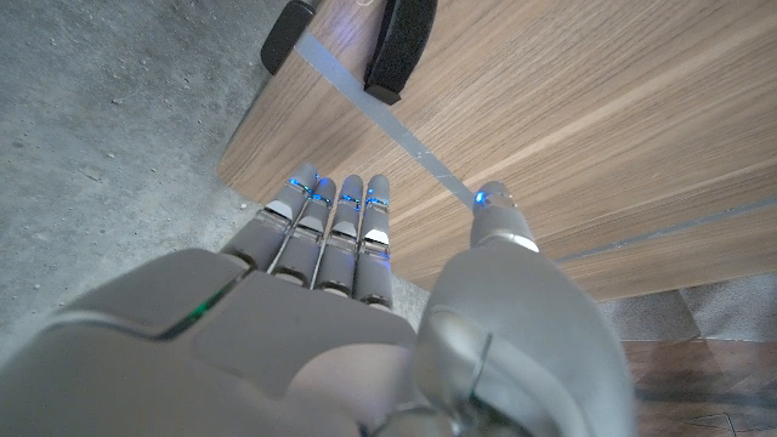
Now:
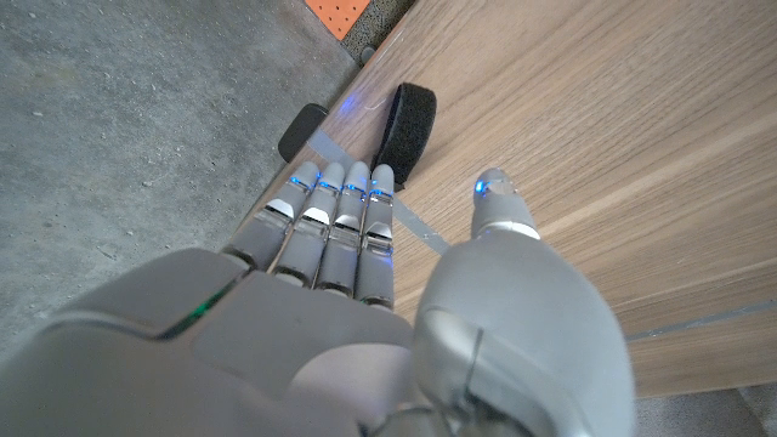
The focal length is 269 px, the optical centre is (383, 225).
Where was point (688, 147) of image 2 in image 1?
[687, 52]
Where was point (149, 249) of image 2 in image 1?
[135, 172]
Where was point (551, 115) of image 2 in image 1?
[557, 14]
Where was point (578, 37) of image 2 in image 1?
out of view
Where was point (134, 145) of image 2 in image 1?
[92, 54]
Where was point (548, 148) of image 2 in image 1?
[548, 54]
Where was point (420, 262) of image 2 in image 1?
[413, 183]
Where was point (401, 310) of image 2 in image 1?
[393, 231]
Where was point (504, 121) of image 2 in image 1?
[507, 22]
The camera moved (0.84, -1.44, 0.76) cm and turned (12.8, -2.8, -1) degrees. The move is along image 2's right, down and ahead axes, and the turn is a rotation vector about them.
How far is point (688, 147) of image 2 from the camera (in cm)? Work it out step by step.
Match in image 1: (687, 52)
Lens distortion: small, but non-square pixels can throw off triangulation
Depth by eye ≈ 20.2 cm
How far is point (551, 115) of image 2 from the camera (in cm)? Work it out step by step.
Match in image 1: (557, 14)
Lens distortion: small, but non-square pixels can throw off triangulation
Depth by eye ≈ 19.7 cm
